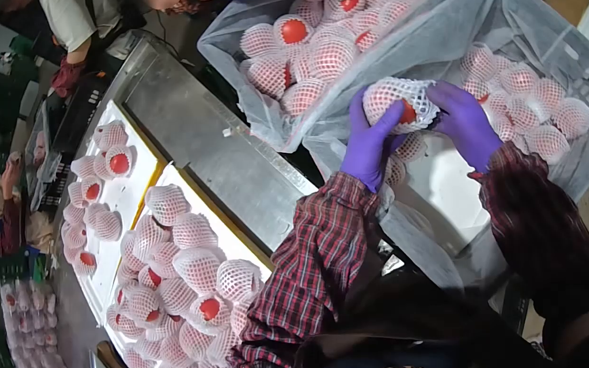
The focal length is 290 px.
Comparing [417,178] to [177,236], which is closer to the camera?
[177,236]

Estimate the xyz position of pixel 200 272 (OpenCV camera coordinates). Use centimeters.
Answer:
(-18.2, 16.1, 51.0)

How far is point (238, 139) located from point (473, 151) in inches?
19.23

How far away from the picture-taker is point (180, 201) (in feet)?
2.005

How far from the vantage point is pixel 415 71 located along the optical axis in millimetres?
435

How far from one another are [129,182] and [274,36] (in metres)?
0.554

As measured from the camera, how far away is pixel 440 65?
17.42 inches

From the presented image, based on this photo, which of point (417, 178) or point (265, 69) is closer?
point (265, 69)

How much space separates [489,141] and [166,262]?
1.992 feet

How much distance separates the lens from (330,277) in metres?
0.320

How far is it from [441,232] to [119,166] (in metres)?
0.847

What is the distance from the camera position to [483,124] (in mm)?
280

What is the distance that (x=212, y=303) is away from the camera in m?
0.517

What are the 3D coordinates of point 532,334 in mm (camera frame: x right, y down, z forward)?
(187, 126, 154)

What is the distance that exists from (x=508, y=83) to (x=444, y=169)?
24.8cm

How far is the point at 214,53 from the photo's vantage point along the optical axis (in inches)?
20.90

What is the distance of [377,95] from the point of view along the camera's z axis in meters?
0.347

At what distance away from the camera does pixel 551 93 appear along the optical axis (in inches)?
15.19

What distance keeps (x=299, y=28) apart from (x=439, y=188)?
464 mm

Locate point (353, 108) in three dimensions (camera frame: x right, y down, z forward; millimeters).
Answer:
(77, -103, 379)
